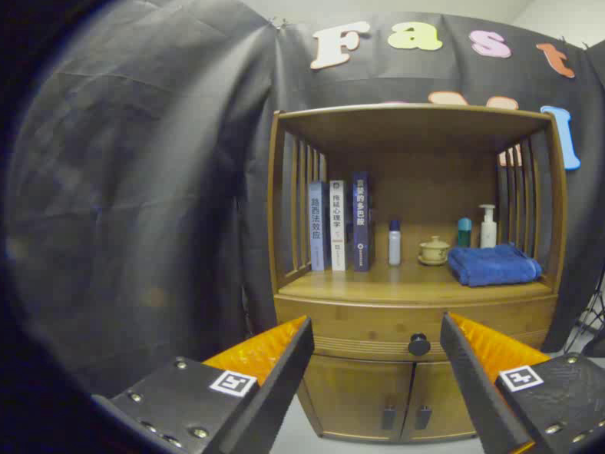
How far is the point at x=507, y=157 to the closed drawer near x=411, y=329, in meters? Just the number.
0.567
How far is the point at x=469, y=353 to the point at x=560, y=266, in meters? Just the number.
0.404
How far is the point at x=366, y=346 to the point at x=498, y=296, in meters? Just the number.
0.253
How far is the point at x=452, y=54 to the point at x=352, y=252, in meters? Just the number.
0.887
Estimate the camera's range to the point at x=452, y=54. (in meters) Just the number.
0.584
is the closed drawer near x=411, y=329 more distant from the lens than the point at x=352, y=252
no
